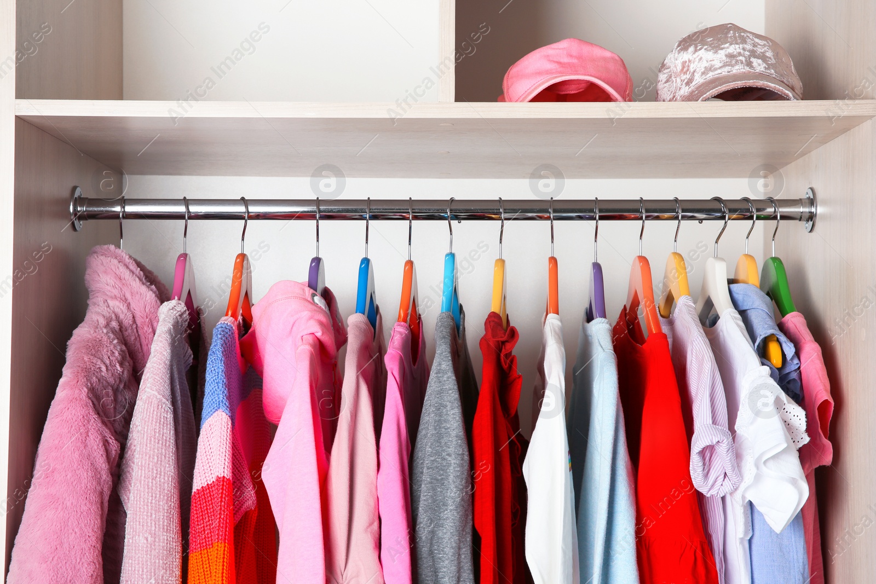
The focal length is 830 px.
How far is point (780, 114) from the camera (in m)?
0.948
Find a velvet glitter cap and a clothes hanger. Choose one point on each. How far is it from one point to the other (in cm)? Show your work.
Velvet glitter cap: at (727, 67), depth ≈ 99.6 cm
Clothes hanger: at (753, 279), depth ≈ 105.4 cm
Offset across the image ≈ 26.0 cm
Depth offset = 105.4 − 99.6 = 5.8 cm
Distance = √(offset across the image² + depth offset²) = √(26.0² + 5.8²) = 26.6 cm
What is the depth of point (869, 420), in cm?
95.9
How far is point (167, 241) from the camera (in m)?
1.250
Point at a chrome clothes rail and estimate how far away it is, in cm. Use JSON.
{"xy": [438, 207], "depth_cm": 107.6}
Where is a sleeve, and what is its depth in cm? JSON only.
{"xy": [772, 450], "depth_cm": 89.5}
